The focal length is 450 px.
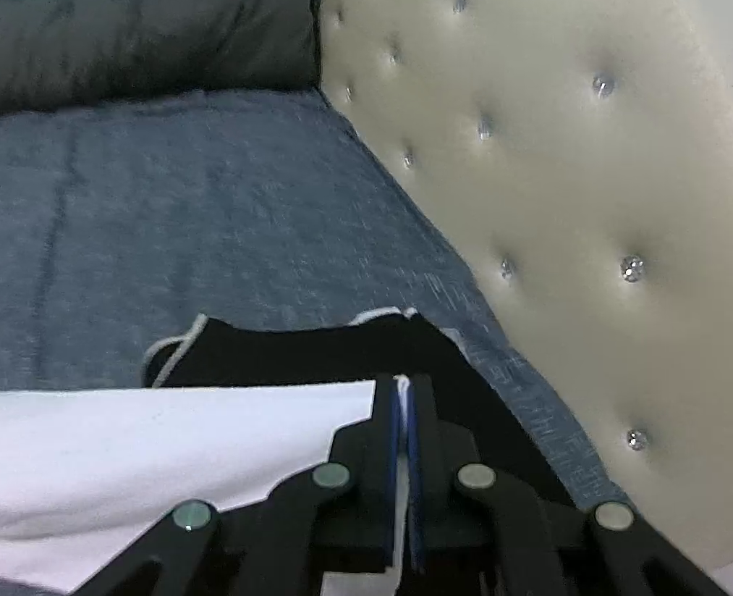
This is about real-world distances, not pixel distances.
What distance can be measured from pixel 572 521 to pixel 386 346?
220 mm

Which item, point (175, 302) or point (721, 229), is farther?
point (175, 302)

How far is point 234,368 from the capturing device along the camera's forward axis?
0.268 metres

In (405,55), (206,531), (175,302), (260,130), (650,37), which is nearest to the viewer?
(206,531)

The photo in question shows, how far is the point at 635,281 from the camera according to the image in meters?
0.275

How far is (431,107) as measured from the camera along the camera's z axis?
0.453 m

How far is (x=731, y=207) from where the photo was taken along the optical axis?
20.4 centimetres

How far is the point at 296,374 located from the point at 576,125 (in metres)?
0.271

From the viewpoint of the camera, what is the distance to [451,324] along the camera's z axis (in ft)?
1.240

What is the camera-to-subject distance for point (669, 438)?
0.848 ft

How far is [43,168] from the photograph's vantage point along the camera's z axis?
0.474m

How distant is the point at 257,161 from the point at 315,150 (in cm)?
8.0

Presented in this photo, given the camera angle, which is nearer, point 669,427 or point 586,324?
point 669,427

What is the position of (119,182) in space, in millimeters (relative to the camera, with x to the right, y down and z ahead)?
(-309, -138, 481)

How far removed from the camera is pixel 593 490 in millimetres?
288

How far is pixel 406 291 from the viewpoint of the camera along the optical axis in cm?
40.6

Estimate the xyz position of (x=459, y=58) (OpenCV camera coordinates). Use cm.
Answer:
(9.1, -24.2, 40.0)

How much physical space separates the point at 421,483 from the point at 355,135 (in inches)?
23.62

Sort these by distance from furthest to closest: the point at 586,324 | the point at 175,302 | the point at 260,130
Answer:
1. the point at 260,130
2. the point at 175,302
3. the point at 586,324

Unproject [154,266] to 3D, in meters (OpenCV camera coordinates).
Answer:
(-0.208, -0.028, 0.404)

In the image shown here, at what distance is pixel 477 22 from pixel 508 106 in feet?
0.325

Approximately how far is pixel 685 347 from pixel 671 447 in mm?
77

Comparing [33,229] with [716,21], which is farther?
[33,229]
